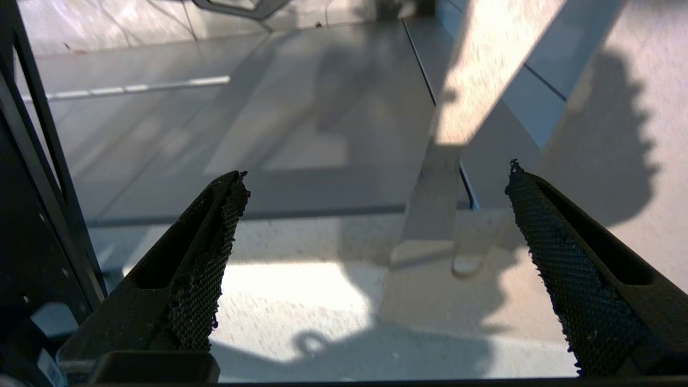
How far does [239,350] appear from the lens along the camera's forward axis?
25.3cm

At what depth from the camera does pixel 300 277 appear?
0.205m

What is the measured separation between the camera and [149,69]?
659 mm

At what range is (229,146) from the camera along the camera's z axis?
367 millimetres

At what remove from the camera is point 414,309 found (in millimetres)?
207

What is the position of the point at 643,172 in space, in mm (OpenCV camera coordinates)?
(120, -9, 140)

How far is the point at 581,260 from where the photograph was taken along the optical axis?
0.264 feet

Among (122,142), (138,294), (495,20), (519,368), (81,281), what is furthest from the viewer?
(122,142)

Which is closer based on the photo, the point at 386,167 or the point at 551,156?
the point at 551,156

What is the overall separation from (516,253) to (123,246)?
0.776 feet

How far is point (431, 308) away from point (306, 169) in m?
0.168

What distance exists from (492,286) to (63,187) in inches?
8.93

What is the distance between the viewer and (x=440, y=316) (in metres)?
0.210

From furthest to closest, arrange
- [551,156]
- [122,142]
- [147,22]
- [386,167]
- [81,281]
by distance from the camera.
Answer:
[147,22] → [122,142] → [386,167] → [81,281] → [551,156]

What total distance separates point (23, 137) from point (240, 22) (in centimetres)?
80.9

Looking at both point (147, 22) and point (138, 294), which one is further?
point (147, 22)

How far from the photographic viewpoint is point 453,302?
201mm

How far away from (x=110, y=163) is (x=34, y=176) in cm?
25.5

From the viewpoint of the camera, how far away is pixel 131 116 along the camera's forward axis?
46.5cm

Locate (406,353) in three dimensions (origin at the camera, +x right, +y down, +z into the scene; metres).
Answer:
(0.042, 0.111, 0.241)

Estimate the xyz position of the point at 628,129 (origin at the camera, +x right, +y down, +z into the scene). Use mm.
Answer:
(106, -24, 129)
